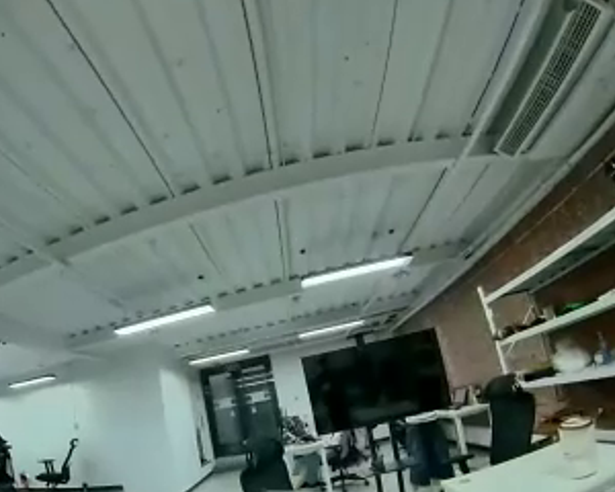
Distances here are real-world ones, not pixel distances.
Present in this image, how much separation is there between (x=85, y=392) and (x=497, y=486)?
5.72 meters

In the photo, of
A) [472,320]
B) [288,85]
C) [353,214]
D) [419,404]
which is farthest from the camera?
[472,320]

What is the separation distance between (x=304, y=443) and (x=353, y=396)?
1.96 meters

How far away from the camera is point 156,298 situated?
3.75 m

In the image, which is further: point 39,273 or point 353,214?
point 353,214

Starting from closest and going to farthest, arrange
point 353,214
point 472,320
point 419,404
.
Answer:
point 419,404 < point 353,214 < point 472,320

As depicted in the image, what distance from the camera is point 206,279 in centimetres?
372.0

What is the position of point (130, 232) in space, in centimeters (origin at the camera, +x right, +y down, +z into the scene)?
(-134.1, -16.5, 219.3)

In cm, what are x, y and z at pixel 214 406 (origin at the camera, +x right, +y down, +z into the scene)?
(-153.0, 269.3, 458.3)

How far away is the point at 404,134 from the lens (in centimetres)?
248.9

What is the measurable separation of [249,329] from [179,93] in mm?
4165

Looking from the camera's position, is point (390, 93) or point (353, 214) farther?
point (353, 214)

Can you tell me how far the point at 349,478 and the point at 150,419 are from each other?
334.0 cm

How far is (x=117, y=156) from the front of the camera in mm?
1829

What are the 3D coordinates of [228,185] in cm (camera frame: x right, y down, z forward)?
(-57.5, -47.1, 235.2)

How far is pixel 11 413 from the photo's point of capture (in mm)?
3347

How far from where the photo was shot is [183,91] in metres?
1.66

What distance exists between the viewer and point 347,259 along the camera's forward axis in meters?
4.29

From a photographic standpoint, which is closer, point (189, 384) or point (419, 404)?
point (419, 404)

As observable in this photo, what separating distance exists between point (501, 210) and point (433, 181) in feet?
4.41

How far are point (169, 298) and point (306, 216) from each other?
2175 millimetres

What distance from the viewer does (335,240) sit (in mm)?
3758

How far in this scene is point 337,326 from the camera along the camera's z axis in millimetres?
5295
